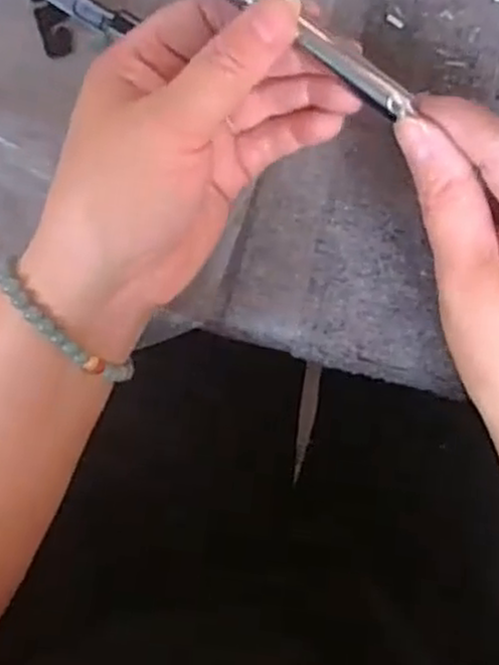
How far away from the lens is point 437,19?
0.328 m

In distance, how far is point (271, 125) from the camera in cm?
27.4

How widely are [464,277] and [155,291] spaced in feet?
0.335

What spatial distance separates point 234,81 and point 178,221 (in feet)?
0.157

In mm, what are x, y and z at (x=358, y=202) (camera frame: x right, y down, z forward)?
(48, -57, 325)

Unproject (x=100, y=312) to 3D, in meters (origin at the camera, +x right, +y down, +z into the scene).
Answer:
(-0.049, -0.007, 0.251)

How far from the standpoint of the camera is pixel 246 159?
28.0cm

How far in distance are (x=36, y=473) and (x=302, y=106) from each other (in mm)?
166

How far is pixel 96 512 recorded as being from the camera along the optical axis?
50.3cm

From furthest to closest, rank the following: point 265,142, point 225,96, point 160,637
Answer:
point 160,637 → point 265,142 → point 225,96

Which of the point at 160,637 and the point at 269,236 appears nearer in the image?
the point at 269,236

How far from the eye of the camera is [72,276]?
0.792 ft

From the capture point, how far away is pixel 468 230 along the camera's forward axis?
23.7 cm

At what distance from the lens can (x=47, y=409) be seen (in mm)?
272

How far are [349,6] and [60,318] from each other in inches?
7.65

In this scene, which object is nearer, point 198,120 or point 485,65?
point 198,120

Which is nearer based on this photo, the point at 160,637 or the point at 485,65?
the point at 485,65

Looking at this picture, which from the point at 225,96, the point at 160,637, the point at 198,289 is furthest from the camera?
the point at 160,637

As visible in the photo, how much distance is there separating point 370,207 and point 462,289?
95mm

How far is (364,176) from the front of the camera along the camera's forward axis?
12.86 inches

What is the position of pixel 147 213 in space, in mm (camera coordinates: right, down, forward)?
(-32, -38, 237)

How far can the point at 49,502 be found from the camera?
0.302 m

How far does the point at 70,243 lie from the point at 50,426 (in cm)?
7.2
